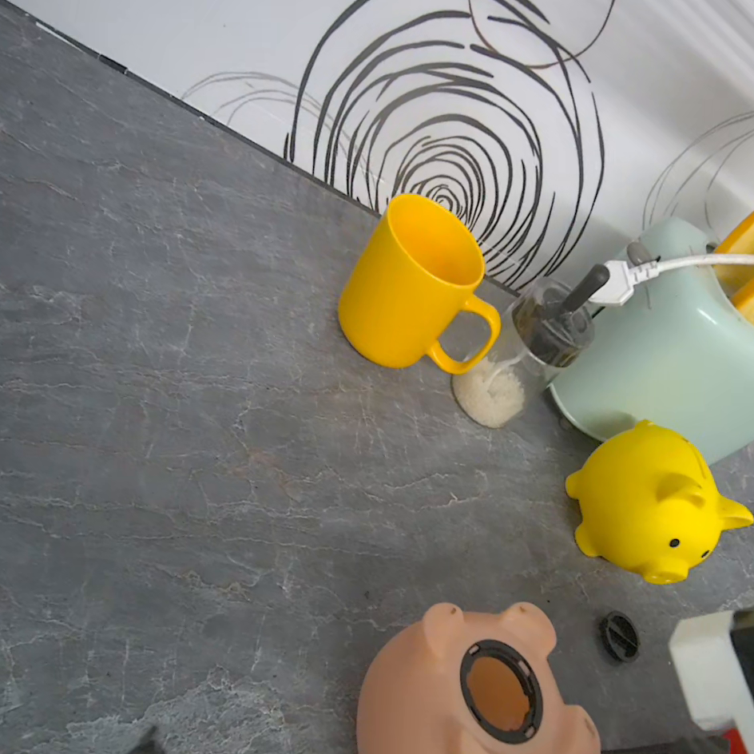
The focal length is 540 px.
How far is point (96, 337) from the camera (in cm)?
32.4
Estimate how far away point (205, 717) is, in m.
0.26
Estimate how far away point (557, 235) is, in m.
0.59
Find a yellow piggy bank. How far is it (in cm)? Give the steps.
Position in the image: (656, 512)
Opposite edges: (591, 556), (704, 460)
Size in the image = sqrt((704 - 591)^2 + (556 - 460)^2) = 148 px
Actual size: about 11.1 cm
Distance from the camera = focal length * actual size / size in the image = 540 * 11.1 / 148 = 40.5 cm
